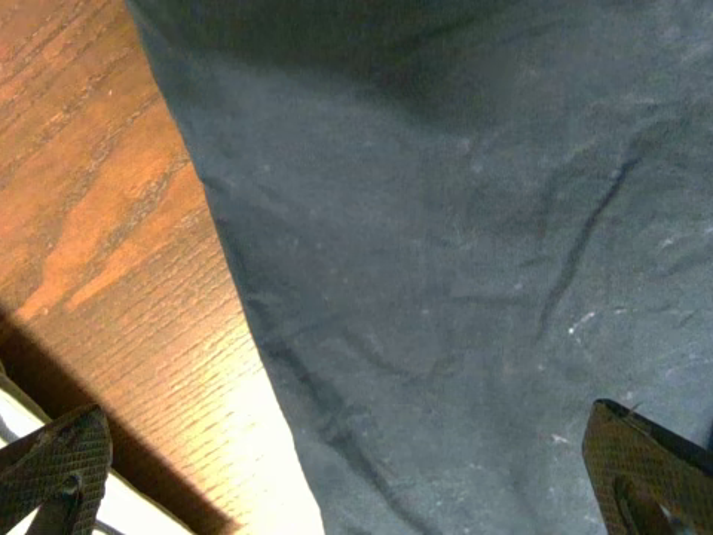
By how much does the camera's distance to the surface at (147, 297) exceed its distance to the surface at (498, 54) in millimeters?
49 mm.

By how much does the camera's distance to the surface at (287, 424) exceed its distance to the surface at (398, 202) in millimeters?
38 mm.

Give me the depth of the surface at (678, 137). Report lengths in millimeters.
155 mm.

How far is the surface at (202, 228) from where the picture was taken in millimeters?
199 mm.

